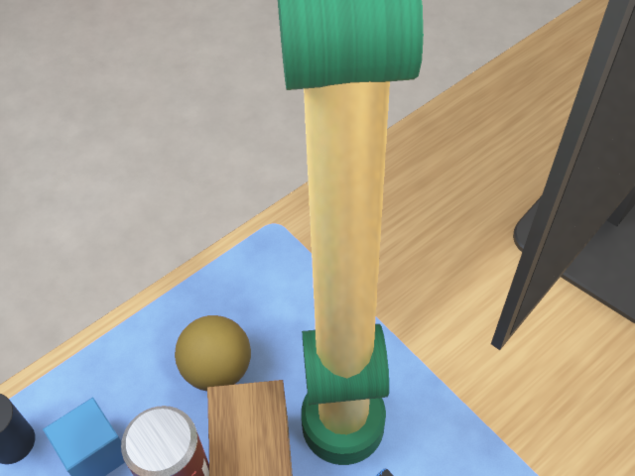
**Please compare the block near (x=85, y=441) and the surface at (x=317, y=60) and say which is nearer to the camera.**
The nearer one is the surface at (x=317, y=60).

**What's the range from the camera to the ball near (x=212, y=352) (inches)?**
Approximately 26.7 inches.

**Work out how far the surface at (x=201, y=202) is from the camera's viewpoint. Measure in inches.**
Maybe 68.8 inches.

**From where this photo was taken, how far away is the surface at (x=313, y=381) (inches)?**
I'd say 22.7 inches.

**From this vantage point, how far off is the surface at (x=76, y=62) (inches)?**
The depth is 78.9 inches.

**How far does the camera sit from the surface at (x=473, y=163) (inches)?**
34.4 inches or so.

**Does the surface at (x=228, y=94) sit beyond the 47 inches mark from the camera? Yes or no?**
yes

